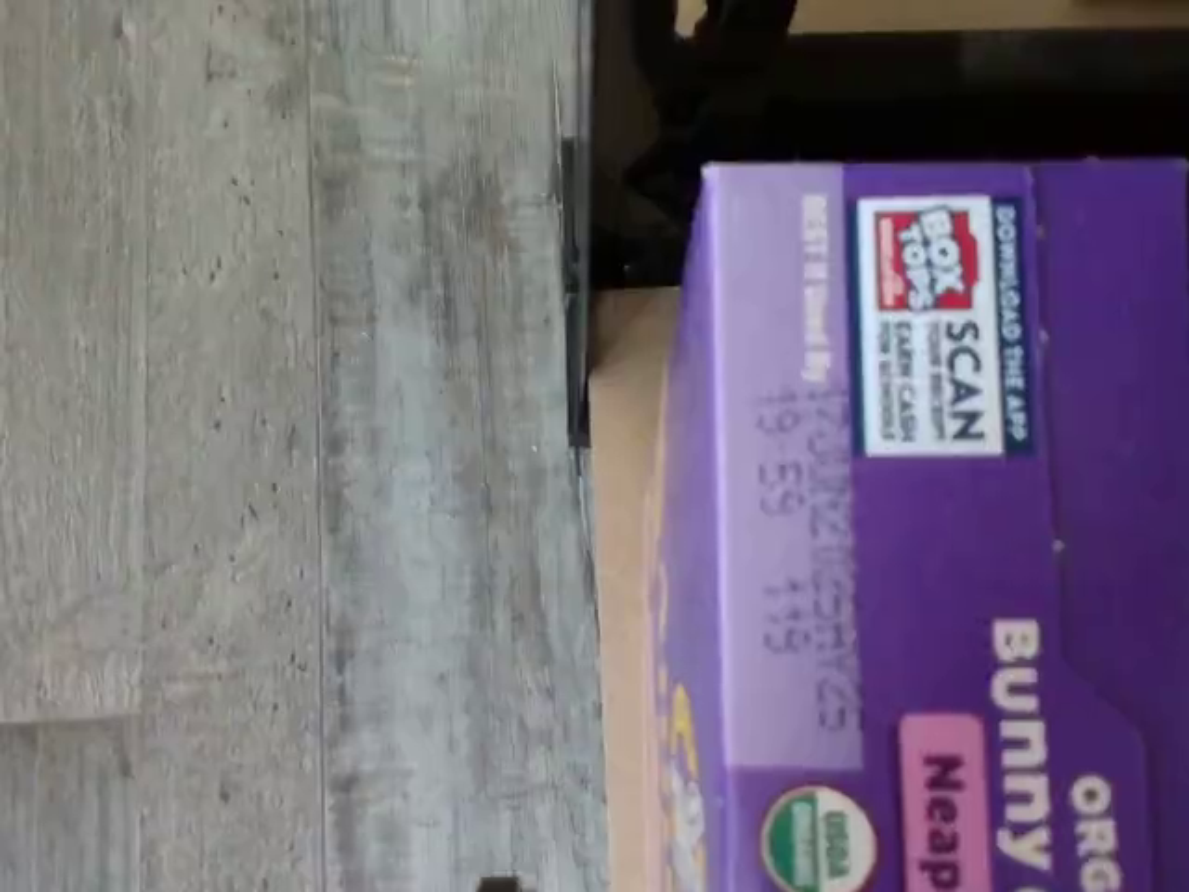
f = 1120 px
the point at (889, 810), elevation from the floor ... 11 inches
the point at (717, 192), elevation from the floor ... 11 inches
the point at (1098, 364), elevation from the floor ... 11 inches
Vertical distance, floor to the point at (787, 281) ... 11 inches
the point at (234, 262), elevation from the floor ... 0 inches
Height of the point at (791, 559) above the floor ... 11 inches
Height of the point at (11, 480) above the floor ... 0 inches
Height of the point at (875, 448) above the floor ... 11 inches
